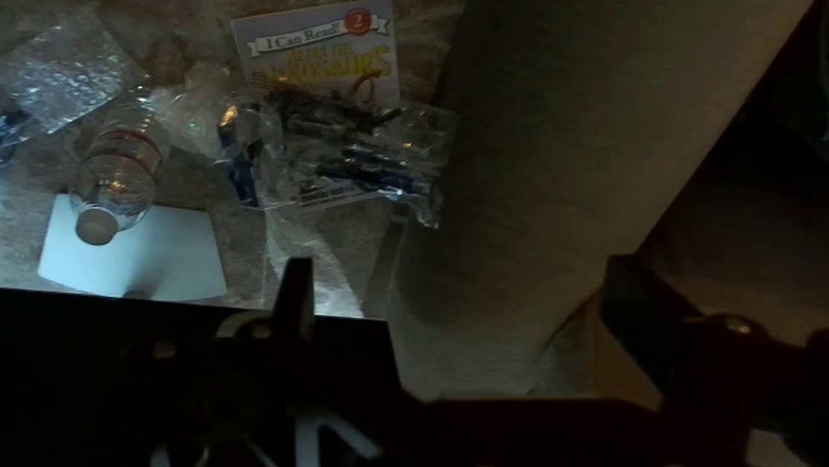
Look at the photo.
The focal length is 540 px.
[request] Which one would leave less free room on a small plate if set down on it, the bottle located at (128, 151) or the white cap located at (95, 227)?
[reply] the bottle
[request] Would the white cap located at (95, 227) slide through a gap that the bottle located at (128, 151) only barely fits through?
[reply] yes
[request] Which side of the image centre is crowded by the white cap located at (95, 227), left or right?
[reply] left
